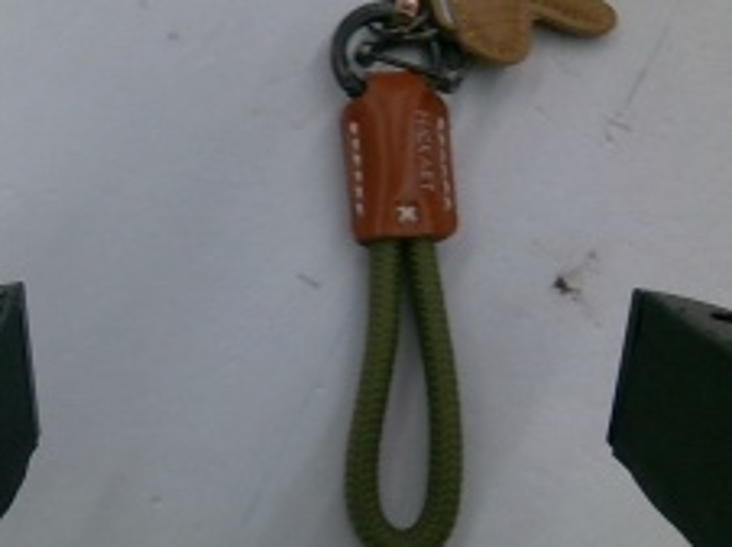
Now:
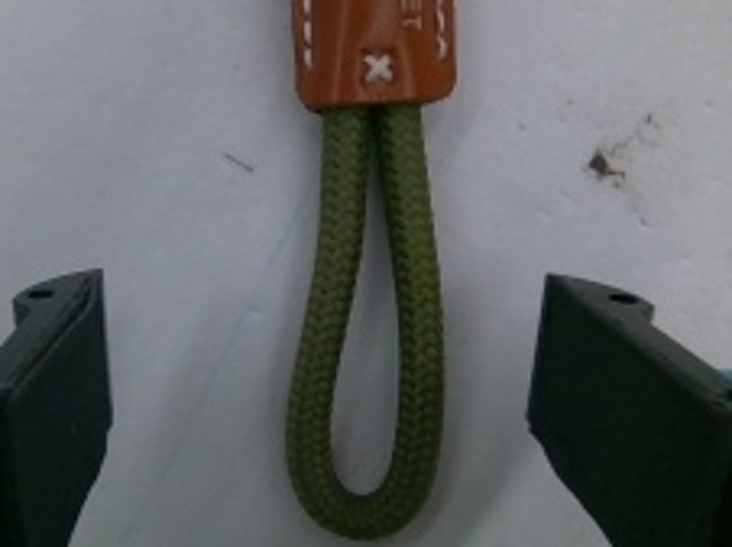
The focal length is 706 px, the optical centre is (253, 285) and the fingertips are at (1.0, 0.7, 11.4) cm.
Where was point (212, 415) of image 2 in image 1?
[286, 466]
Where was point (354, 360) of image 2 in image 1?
[394, 423]
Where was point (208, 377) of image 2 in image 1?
[284, 437]
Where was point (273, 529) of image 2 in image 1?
out of view
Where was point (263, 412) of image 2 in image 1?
[326, 462]
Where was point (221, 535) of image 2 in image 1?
out of view
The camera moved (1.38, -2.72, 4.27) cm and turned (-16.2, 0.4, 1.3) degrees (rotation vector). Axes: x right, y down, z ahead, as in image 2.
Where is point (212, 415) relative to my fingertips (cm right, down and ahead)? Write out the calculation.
Same point in image 1: (286, 466)
Lens distortion: small
Without the rotation = (286, 466) rotated by (16.2, -0.4, -1.3) degrees = (282, 262)
Disparity in y = 262 - 415 = -153 px
Pixels from centre = 262 - 285 = -23 px
Depth = (focal length · move down - pixels from centre · move ahead) / disparity = (706 · (-2.72) - (-23) · 4.27) / (-153) = (-1920.32 - (-98.21)) / (-153) = -1822.11 / (-153) = 11.9 cm
Right of the camera = (x - centre x) · depth / focal length = (212 - 253) · 11.9 / 706 = -0.7 cm
Down from the camera = (y - centre y) · depth / focal length = (415 - 285) · 11.9 / 706 = 2.2 cm
From the fingertips = (right, down, depth) - fingertips = (-0.7, 2.2, 11.9) - (1.0, 0.7, 11.4) = (-1.7, 1.5, 0.5) cm
Between the fingers? maybe
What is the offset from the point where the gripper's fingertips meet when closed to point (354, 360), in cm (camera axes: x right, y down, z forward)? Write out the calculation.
Same point in image 1: (394, 423)
Lens distortion: small
Without the rotation = (394, 423) rotated by (16.2, -0.4, -1.3) degrees = (388, 218)
Disparity in y = 218 - 360 = -142 px
Pixels from centre = 218 - 285 = -67 px
Depth = (focal length · move down - pixels from centre · move ahead) / disparity = (706 · (-2.72) - (-67) · 4.27) / (-142) = (-1920.32 - (-286.09)) / (-142) = -1634.23 / (-142) = 11.5 cm
Right of the camera = (x - centre x) · depth / focal length = (354 - 253) · 11.5 / 706 = 1.6 cm
Down from the camera = (y - centre y) · depth / focal length = (360 - 285) · 11.5 / 706 = 1.2 cm
From the fingertips = (right, down, depth) - fingertips = (1.6, 1.2, 11.5) - (1.0, 0.7, 11.4) = (0.6, 0.5, 0.1) cm
Between the fingers? yes
